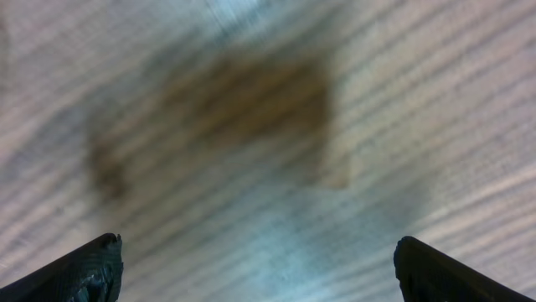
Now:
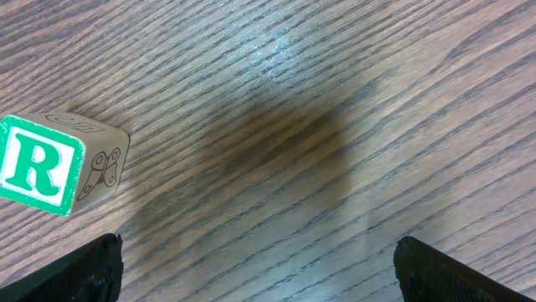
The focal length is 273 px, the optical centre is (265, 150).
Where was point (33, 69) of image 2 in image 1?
out of view
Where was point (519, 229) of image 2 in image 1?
[470, 143]
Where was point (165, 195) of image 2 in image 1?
[68, 111]
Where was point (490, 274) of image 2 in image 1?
[438, 192]
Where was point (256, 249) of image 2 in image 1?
[187, 174]
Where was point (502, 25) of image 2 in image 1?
out of view
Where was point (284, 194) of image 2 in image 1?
[216, 107]
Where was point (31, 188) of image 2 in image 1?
out of view
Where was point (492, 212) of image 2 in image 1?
[445, 125]
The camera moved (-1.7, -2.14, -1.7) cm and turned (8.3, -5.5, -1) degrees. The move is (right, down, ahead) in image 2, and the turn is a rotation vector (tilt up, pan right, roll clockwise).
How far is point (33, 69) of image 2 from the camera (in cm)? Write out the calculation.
Match in image 1: out of view, so can't triangulate
Estimated depth ≈ 11.7 cm
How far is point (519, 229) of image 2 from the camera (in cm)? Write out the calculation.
Match in image 1: (470, 143)
Lens distortion: small
Corrected for the turn = (470, 143) rotated by (-8.3, 5.5, 1) degrees = (516, 188)
Shift in y = 188 − 229 = -41 px
Pixels from centre = 188 − 150 = 38 px
Depth = (focal length × move down − pixels from centre × move ahead) / shift = (273 × (-2.14) − 38 × (-1.7)) / (-41) = (-584.22 − (-64.6)) / (-41) = -519.62 / (-41) = 12.7 cm
